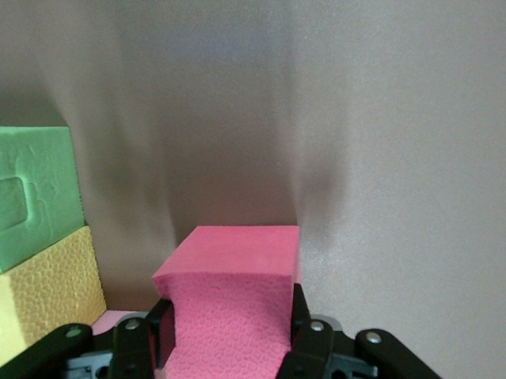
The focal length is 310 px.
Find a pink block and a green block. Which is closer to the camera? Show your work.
Pink block: at (227, 279), depth ≈ 12.1 cm
Green block: at (41, 207), depth ≈ 15.3 cm
Compare the depths: 12.1 < 15.3
Closer: pink block
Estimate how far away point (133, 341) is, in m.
0.104
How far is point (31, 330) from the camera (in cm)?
14.3
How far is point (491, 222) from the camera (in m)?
0.166
